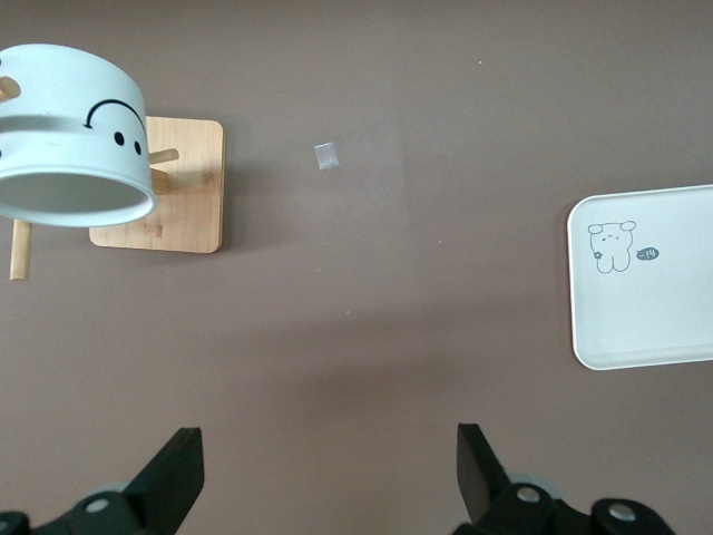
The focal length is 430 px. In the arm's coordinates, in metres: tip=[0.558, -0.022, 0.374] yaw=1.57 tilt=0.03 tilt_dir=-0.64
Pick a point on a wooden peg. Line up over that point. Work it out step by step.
Wooden peg: at (20, 229)
Spot straight below the gripper: (357, 287)
Offset right in the image: about -0.231 m
Offset up in the image: about 0.081 m
Image right, in the arm's axes = (cos(yaw), sin(yaw)) = (cos(1.57), sin(1.57)) = (0.001, 1.000)
Image up, in the arm's axes = (-sin(yaw), cos(yaw)) = (-1.000, 0.001)
Move = offset right * image right + offset up * image up = -0.231 * (0.001, 1.000) + 0.081 * (-1.000, 0.001) = (-0.081, -0.231) m
Target = tip + move = (0.558, -0.022) + (-0.081, -0.231) = (0.477, -0.253) m
Length of the move = sqrt((-0.081)^2 + (-0.231)^2) = 0.245 m
Lined up before the move (within 0.02 m)? 0.245 >= 0.02, so no
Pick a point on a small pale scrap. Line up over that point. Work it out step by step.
Small pale scrap: at (325, 151)
Spot straight below the gripper: (357, 287)
Offset right in the image: about -0.036 m
Offset up in the image: about 0.170 m
Image right, in the arm's axes = (cos(yaw), sin(yaw)) = (cos(1.57), sin(1.57)) = (0.001, 1.000)
Image up, in the arm's axes = (-sin(yaw), cos(yaw)) = (-1.000, 0.001)
Move = offset right * image right + offset up * image up = -0.036 * (0.001, 1.000) + 0.170 * (-1.000, 0.001) = (-0.170, -0.036) m
Target = tip + move = (0.558, -0.022) + (-0.170, -0.036) = (0.388, -0.058) m
Length of the move = sqrt((-0.170)^2 + (-0.036)^2) = 0.174 m
Lined up before the move (within 0.02 m)? 0.174 >= 0.02, so no
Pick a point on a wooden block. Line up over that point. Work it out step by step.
Wooden block: at (184, 223)
Spot straight below the gripper: (357, 287)
Offset right in the image: about -0.210 m
Offset up in the image: about 0.084 m
Image right, in the arm's axes = (cos(yaw), sin(yaw)) = (cos(1.57), sin(1.57)) = (0.001, 1.000)
Image up, in the arm's axes = (-sin(yaw), cos(yaw)) = (-1.000, 0.001)
Move = offset right * image right + offset up * image up = -0.210 * (0.001, 1.000) + 0.084 * (-1.000, 0.001) = (-0.084, -0.210) m
Target = tip + move = (0.558, -0.022) + (-0.084, -0.210) = (0.474, -0.232) m
Length of the move = sqrt((-0.084)^2 + (-0.210)^2) = 0.226 m
Lined up before the move (within 0.02 m)? 0.226 >= 0.02, so no
